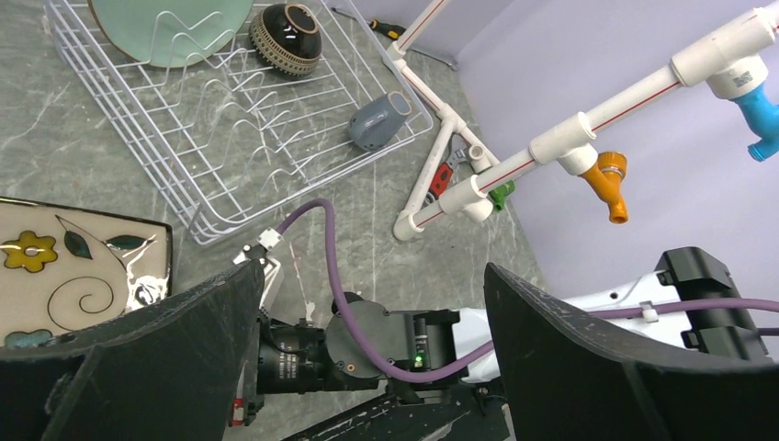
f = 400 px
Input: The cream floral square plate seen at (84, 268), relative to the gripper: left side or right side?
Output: Left.
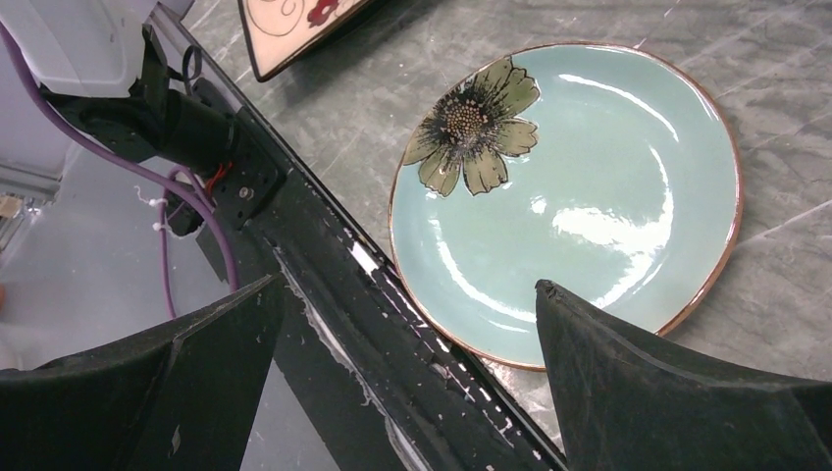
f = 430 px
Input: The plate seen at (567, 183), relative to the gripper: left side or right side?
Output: Right.
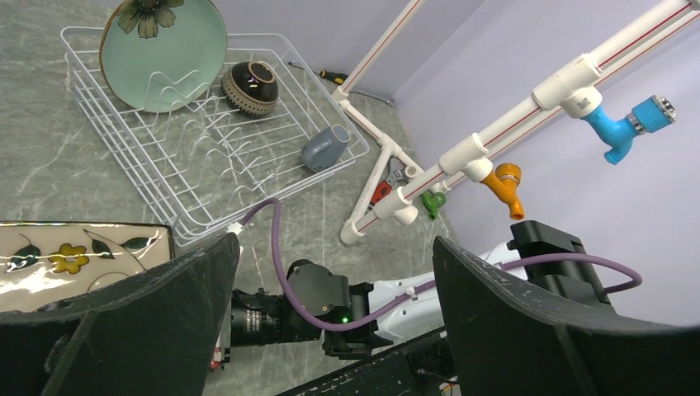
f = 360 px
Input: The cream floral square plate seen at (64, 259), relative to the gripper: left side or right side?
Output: Left.
